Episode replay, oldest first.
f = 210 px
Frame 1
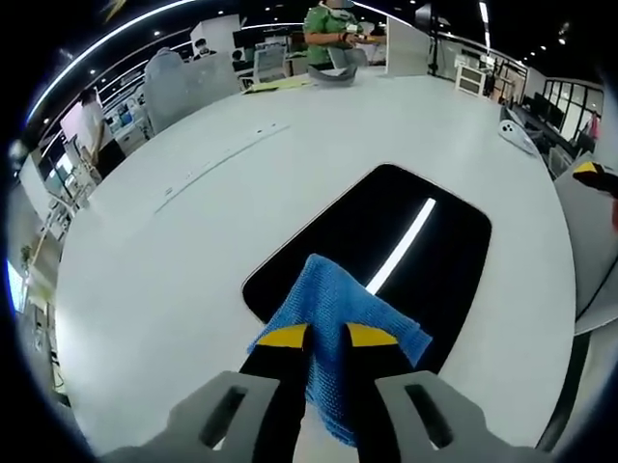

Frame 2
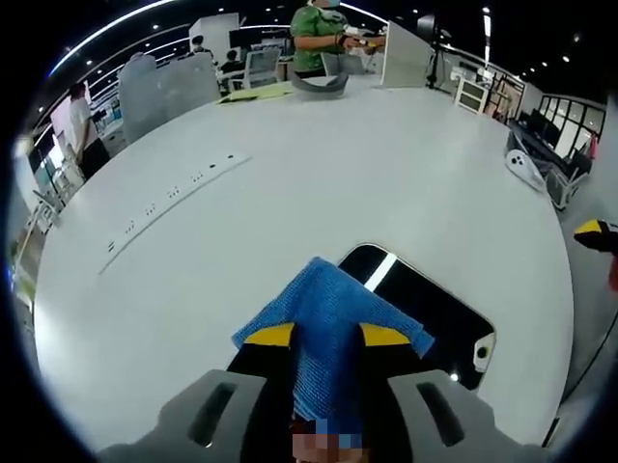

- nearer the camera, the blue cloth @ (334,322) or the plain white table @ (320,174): blue cloth
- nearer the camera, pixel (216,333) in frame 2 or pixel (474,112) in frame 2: pixel (216,333) in frame 2
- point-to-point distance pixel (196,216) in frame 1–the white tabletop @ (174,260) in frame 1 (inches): 2.5
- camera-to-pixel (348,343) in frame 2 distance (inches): 4.2
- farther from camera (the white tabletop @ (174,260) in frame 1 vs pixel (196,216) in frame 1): pixel (196,216) in frame 1
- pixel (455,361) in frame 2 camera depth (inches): 4.3
